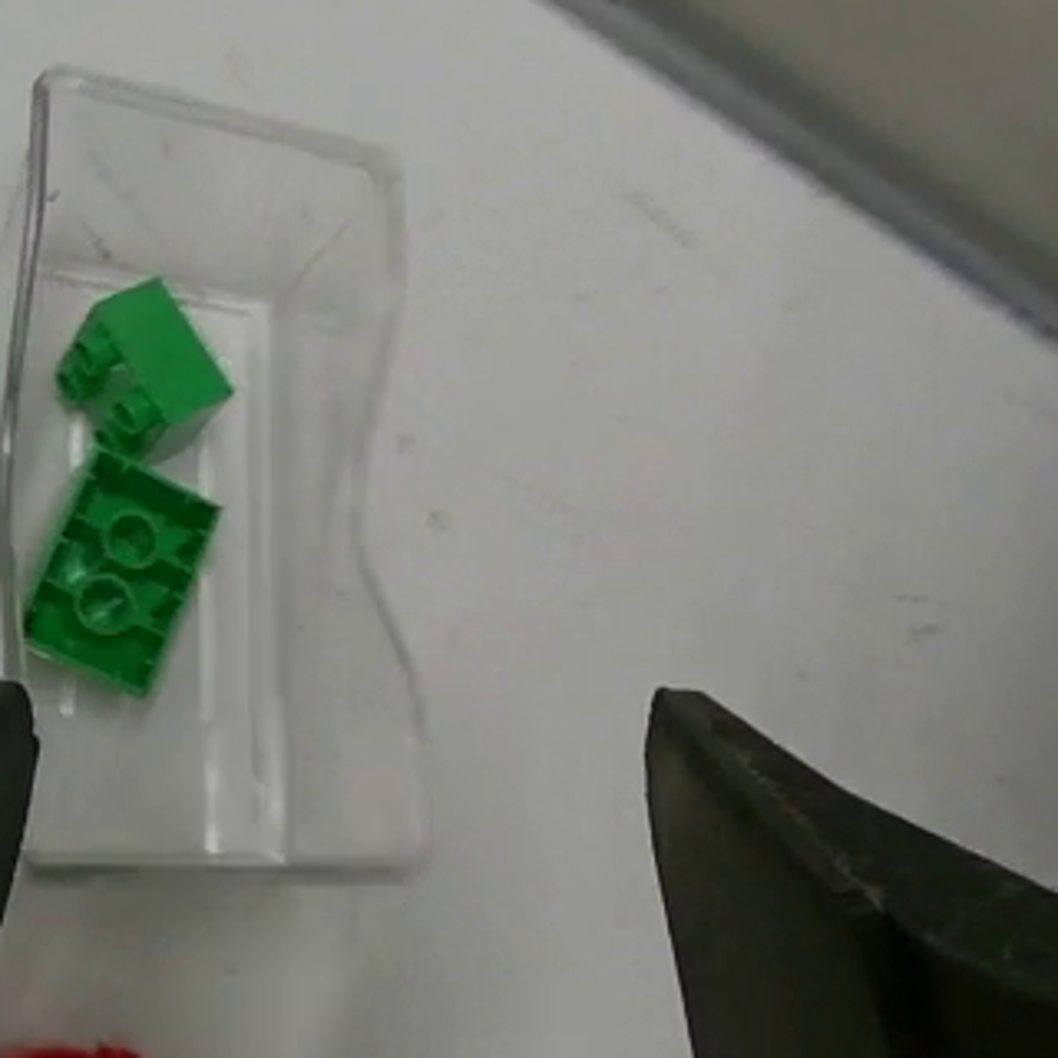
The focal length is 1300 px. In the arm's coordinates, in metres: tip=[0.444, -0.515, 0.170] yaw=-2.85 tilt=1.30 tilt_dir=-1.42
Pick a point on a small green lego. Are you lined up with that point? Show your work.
Small green lego: pixel (143, 375)
Where the gripper would land if lowered straight down: (54, 884)
Offset right in the image ≈ 0.003 m
Offset up in the image ≈ 0.107 m
Image right, in the arm's axes = (cos(yaw), sin(yaw)) = (cos(-2.85), sin(-2.85)) = (-0.958, -0.287)
Image up, in the arm's axes = (-sin(yaw), cos(yaw)) = (0.287, -0.958)
Move = offset right * image right + offset up * image up = 0.003 * (-0.958, -0.287) + 0.107 * (0.287, -0.958) = (0.028, -0.103) m
Target = tip + move = (0.444, -0.515) + (0.028, -0.103) = (0.472, -0.618) m
Length of the move = sqrt(0.028^2 + (-0.103)^2) = 0.107 m
Lined up (within 0.02 m)? 0.107 >= 0.02, so no
